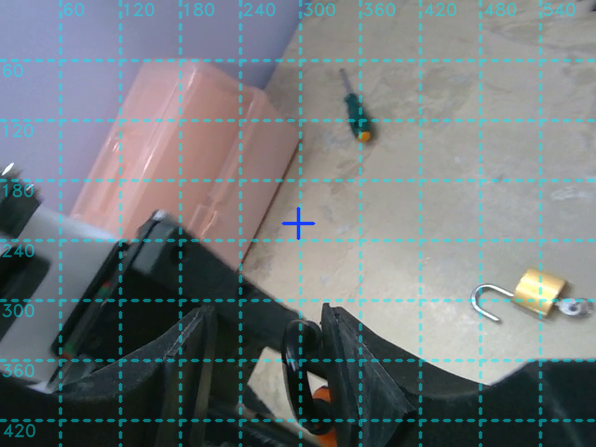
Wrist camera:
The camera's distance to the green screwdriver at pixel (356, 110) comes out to 561 mm.
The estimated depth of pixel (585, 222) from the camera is 370 mm.
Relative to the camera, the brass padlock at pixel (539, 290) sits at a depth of 361 mm.
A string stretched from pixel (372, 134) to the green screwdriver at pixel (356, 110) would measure 39 mm.
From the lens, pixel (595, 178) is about 376 mm away.
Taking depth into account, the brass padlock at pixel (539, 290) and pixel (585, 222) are 75 mm apart.
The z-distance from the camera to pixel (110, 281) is 149 mm.
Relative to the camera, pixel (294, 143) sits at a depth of 635 mm.
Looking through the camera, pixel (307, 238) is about 571 mm away.
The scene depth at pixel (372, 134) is 559 mm.
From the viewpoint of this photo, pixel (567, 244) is 373 mm away.
